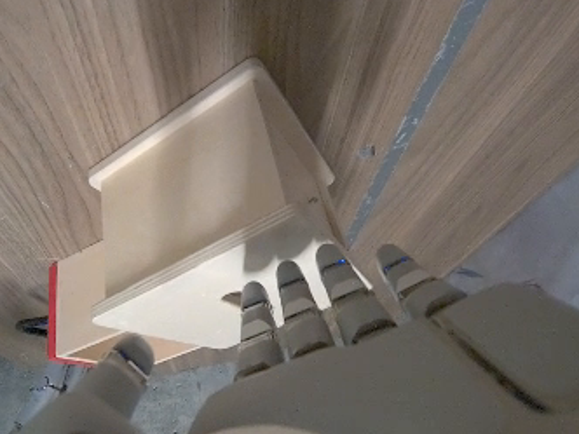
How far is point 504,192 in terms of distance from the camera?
0.471 m

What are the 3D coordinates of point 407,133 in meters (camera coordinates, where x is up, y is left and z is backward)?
(0.062, -0.096, -0.337)

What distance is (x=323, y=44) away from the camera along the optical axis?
248 millimetres

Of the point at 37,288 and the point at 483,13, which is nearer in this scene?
the point at 483,13

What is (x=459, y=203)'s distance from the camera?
1.526 feet

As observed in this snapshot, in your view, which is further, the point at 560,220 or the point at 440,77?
the point at 560,220

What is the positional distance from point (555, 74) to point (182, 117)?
0.289 m

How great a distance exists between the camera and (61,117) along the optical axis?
0.230m

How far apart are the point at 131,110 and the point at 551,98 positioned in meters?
0.338

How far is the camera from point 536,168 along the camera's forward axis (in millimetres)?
441

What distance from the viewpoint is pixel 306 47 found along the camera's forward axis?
24.4 cm

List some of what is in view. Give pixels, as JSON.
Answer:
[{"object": "box", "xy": [194, 220]}]

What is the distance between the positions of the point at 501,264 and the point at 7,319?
2.110 ft

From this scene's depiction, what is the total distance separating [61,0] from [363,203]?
0.301 meters

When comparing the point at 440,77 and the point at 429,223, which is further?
the point at 429,223

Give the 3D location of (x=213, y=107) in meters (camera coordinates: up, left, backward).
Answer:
(0.060, 0.047, -0.239)

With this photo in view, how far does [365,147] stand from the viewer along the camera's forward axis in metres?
0.338

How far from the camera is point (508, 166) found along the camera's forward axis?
42.6 centimetres
